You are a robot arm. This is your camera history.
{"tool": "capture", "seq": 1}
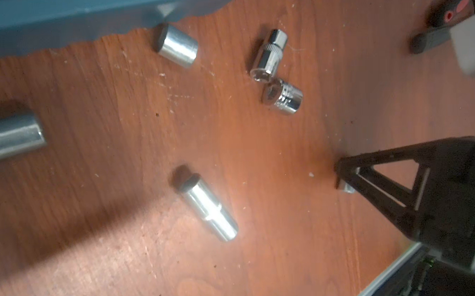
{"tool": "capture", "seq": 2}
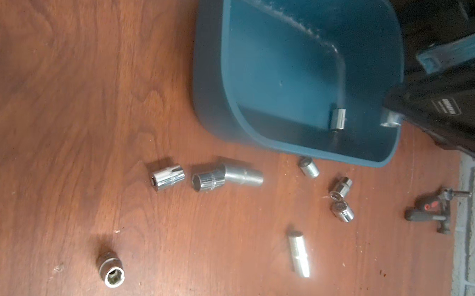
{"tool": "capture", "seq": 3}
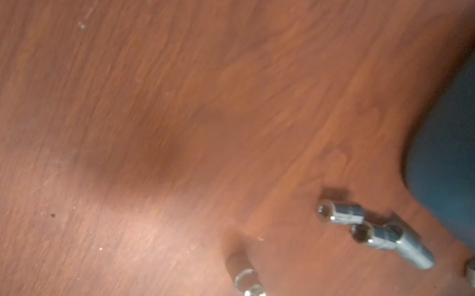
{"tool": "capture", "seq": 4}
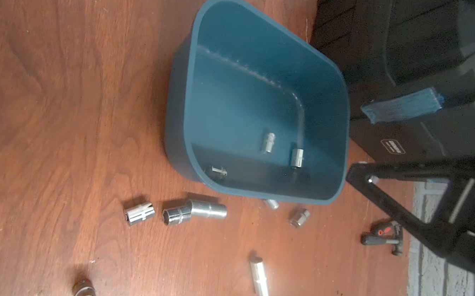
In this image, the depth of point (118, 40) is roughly 21.8cm.
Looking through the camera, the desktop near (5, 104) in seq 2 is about 13.1cm away.
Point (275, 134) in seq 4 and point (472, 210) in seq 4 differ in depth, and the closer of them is point (472, 210) in seq 4.
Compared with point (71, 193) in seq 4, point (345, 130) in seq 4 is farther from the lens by 17.3cm.
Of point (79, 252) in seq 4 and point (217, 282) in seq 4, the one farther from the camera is point (217, 282) in seq 4.
